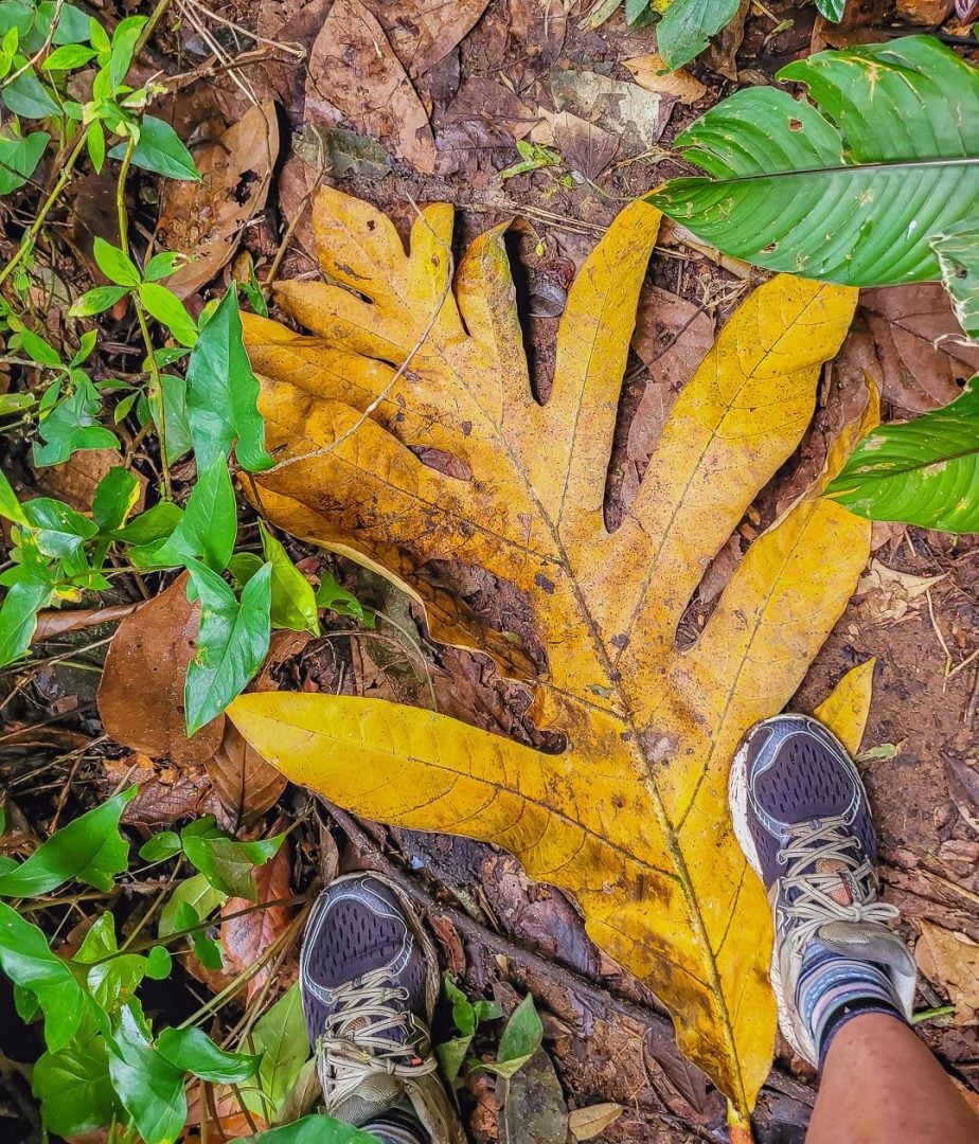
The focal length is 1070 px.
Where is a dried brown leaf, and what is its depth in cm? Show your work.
Location: (156, 681)
Edges: (156, 596), (156, 756)
Apparent size = 756 - 596 = 160 px
Actual size ≈ 12.2 cm
Depth = focal length · actual size / apparent size = 1070 · 12.2 / 160 = 81.6 cm
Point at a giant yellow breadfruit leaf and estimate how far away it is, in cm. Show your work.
Location: (566, 582)
Edges: (422, 217), (751, 1103)
Apparent size = √((751 - 422)² + (1103 - 217)²) = 945 px
Actual size ≈ 65.5 cm
Depth = focal length · actual size / apparent size = 1070 · 65.5 / 945 = 74.2 cm
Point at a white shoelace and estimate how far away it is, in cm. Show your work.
Location: (369, 1037)
Edges: (335, 1106), (389, 976)
Apparent size = √((389 - 335)² + (1106 - 976)²) = 141 px
Actual size ≈ 11.2 cm
Depth = focal length · actual size / apparent size = 1070 · 11.2 / 141 = 85.0 cm
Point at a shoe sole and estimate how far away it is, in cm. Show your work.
Location: (754, 865)
Edges: (751, 731), (803, 1057)
Apparent size = √((803 - 751)² + (1057 - 731)²) = 330 px
Actual size ≈ 24.1 cm
Depth = focal length · actual size / apparent size = 1070 · 24.1 / 330 = 78.1 cm
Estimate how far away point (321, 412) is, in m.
0.747
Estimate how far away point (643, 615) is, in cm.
73.7
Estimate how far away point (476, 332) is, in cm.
75.6
